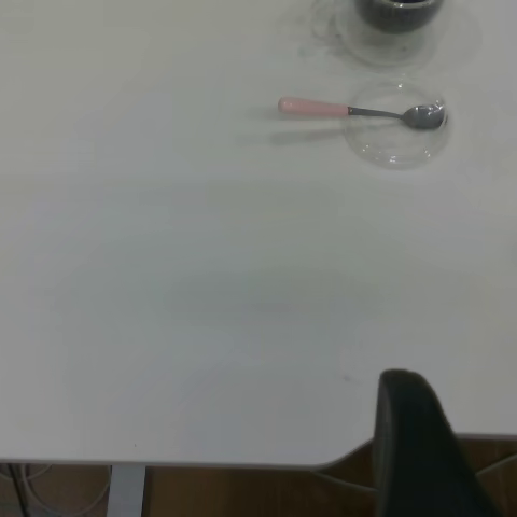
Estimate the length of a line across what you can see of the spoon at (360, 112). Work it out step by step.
Physical size ≈ 14.0 cm
Edge pixels: (278, 109), (444, 117)
Apparent size = sqrt((444 - 278)^2 + (117 - 109)^2) = 166 px
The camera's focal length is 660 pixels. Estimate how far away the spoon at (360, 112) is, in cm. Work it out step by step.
Depth = focal length * physical size / apparent size = 660 * 14.0 / 166 = 55.7 cm
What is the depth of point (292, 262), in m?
0.512
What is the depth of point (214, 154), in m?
0.557
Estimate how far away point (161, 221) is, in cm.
53.0
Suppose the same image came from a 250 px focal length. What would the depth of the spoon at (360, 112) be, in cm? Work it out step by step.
Depth = focal length * physical size / apparent size = 250 * 14.0 / 166 = 21.1 cm
